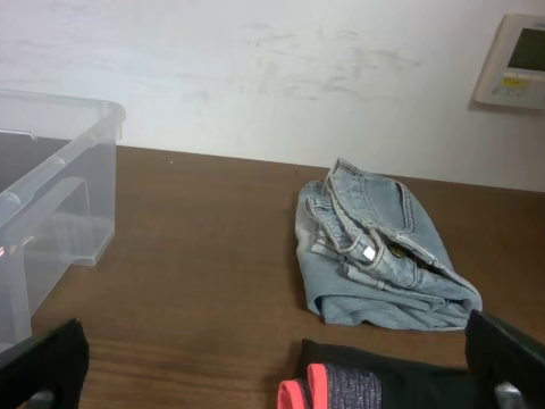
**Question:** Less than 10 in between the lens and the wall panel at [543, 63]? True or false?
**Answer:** false

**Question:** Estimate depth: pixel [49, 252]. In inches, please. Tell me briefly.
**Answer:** Relative to the camera, pixel [49, 252] sits at a depth of 10.9 in.

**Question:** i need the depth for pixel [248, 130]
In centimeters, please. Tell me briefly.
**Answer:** The depth of pixel [248, 130] is 59.9 cm.

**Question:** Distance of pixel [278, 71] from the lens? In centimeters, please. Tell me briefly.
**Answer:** Pixel [278, 71] sits 55.5 cm from the camera.

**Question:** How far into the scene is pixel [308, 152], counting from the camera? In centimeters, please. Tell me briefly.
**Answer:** Pixel [308, 152] is at a depth of 62.0 cm.

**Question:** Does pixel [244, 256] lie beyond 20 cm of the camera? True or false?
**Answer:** true

